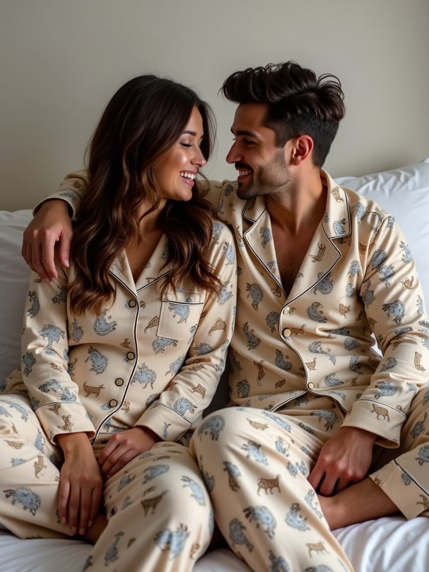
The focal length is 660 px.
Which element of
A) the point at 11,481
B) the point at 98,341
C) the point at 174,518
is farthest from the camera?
the point at 98,341

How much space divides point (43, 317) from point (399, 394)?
2.98 ft

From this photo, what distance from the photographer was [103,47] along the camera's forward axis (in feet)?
7.14

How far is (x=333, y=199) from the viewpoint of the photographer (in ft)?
6.02

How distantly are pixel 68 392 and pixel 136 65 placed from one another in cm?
116

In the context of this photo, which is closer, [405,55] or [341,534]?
[341,534]

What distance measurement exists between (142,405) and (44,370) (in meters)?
0.27

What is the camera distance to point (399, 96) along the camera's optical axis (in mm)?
2367

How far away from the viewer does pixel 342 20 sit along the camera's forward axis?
2.29 m

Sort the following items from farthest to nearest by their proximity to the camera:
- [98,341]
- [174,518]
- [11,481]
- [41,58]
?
[41,58] → [98,341] → [11,481] → [174,518]

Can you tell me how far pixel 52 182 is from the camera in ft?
7.38

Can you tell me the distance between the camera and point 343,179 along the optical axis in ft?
7.27

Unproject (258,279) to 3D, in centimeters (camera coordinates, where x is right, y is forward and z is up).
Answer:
(12, 179, 2)

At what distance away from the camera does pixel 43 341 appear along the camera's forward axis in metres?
1.66

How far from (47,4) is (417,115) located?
1341 millimetres

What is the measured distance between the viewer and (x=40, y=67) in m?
2.17

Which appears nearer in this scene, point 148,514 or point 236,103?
point 148,514

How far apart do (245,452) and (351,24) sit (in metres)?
1.64

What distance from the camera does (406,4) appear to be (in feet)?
7.59

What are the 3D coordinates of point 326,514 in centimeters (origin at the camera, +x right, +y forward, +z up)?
(24, 142, -49)

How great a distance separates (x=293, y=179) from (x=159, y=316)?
0.55 meters

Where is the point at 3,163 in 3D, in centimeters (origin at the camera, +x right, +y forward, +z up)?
(-71, 222, 41)
